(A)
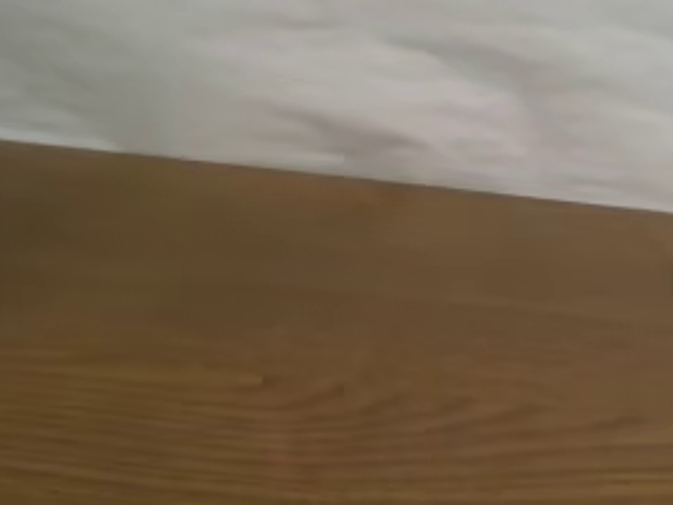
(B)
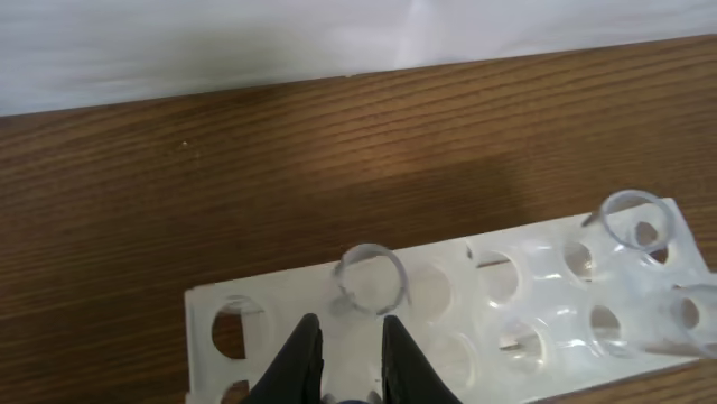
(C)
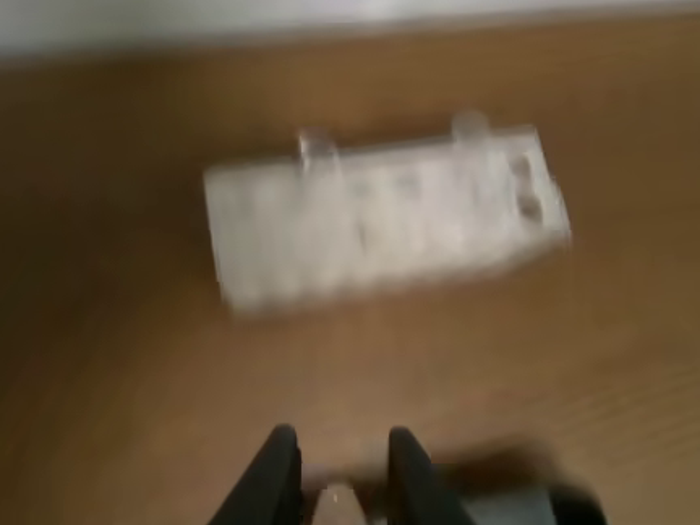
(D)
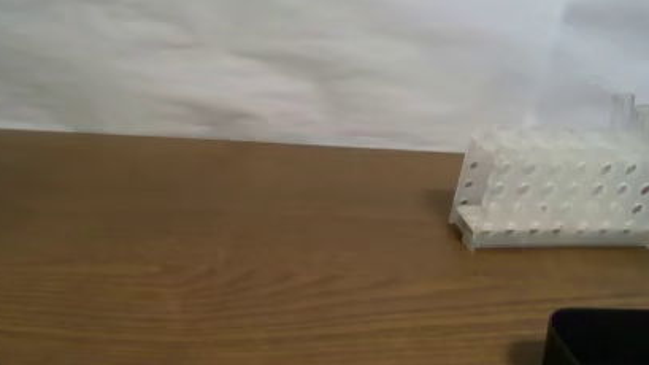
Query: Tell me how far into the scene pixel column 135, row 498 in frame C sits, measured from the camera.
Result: 0.298 m.
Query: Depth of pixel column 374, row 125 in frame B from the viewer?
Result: 0.245 m.
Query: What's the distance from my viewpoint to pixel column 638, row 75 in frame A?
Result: 0.579 m.
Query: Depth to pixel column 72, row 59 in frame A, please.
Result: 0.646 m.
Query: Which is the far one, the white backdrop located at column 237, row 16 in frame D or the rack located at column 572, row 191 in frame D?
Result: The white backdrop.
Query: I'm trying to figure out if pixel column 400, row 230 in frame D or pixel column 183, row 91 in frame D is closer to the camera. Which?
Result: Pixel column 400, row 230 in frame D.
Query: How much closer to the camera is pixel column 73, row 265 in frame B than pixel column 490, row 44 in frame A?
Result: 0.387 m.
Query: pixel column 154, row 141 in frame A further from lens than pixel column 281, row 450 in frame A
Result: Yes.
